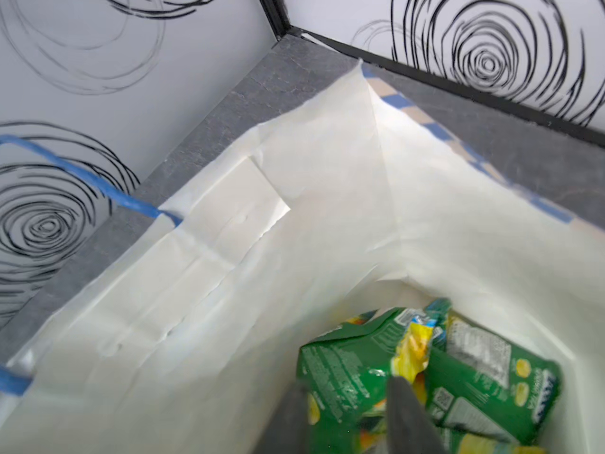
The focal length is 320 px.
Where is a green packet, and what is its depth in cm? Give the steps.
Pixel: (494, 387)
Edges: (465, 430), (508, 341)
Size in pixels = √((508 − 465)² + (430 − 341)²) = 99 px
Real size ≈ 8.1 cm
Distance from the camera = focal length × real size ÷ size in pixels = 320 × 8.1 ÷ 99 = 26.2 cm
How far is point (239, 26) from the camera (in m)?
0.617
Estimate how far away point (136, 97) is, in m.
0.541
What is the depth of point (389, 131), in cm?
15.8
